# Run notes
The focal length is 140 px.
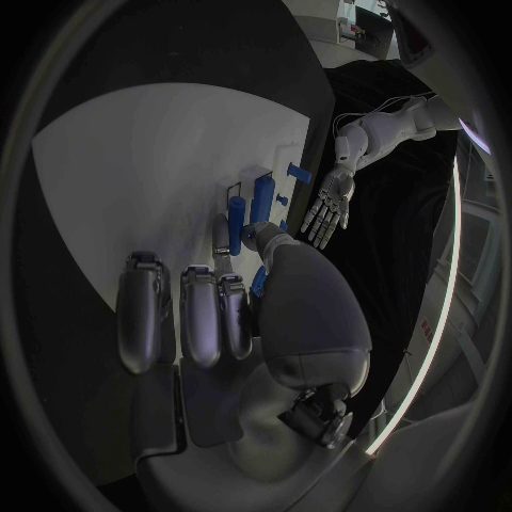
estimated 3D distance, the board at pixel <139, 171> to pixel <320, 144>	60.0 cm
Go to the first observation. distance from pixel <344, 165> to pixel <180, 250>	47.5 cm
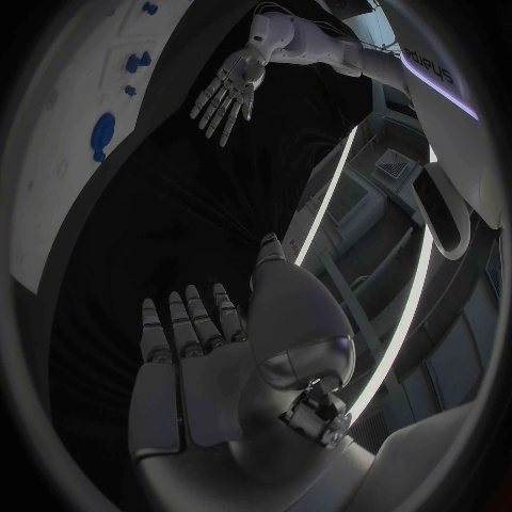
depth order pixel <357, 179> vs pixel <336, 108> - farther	pixel <357, 179>
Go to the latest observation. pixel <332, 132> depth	102.0 cm
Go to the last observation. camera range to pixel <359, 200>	182.1 cm
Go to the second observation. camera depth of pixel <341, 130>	101.5 cm
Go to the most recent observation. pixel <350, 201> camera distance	188.1 cm
